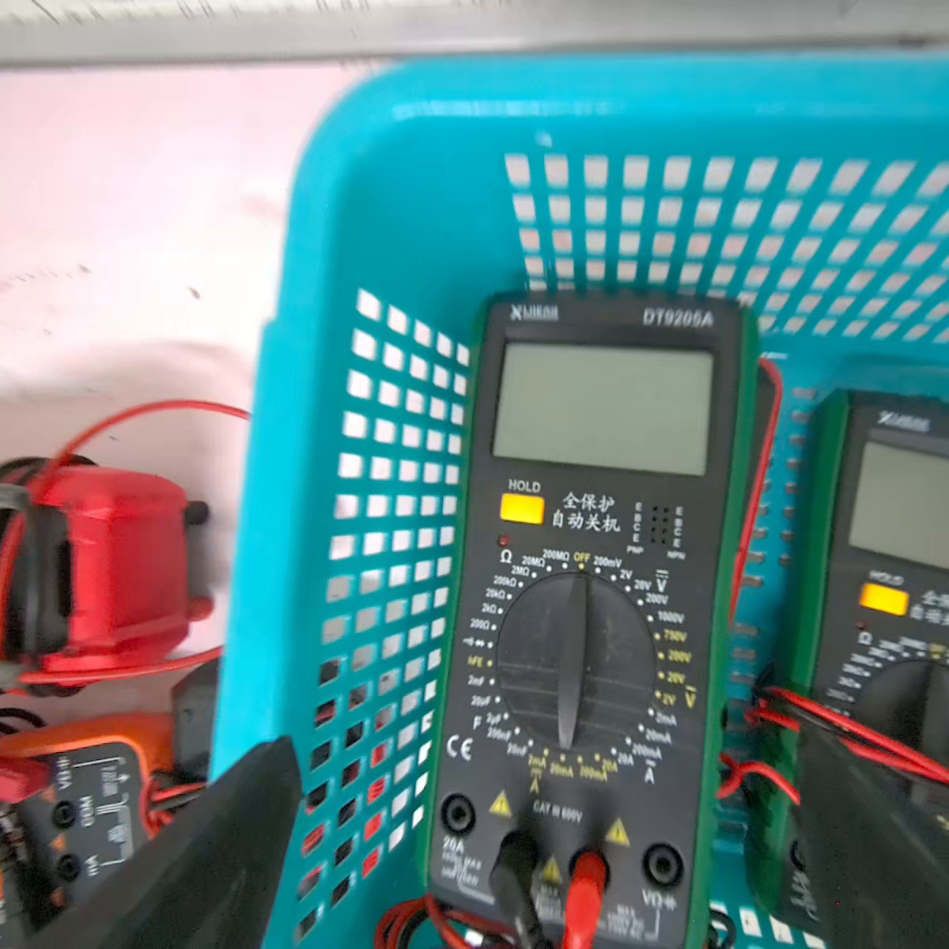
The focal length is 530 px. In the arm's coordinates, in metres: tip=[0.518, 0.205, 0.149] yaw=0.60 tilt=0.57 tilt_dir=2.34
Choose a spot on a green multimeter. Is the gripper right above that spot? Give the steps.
Green multimeter: pixel (597, 574)
Going straight down, the gripper lands at: (557, 688)
Gap right in the image ~ 0.011 m
Gap up in the image ~ 0.028 m
Image right, in the arm's axes = (cos(yaw), sin(yaw)) = (cos(0.60), sin(0.60)) = (0.825, 0.565)
Image up, in the arm's axes = (-sin(yaw), cos(yaw)) = (-0.565, 0.825)
Move = gap right * image right + gap up * image up = 0.011 * (0.825, 0.565) + 0.028 * (-0.565, 0.825) = (-0.007, 0.029) m
New position = tip + move = (0.518, 0.205) + (-0.007, 0.029) = (0.511, 0.234) m
Length of the move = sqrt((-0.007)**2 + 0.029**2) = 0.030 m
Lined up (within 0.02 m)? 0.030 >= 0.02, so no
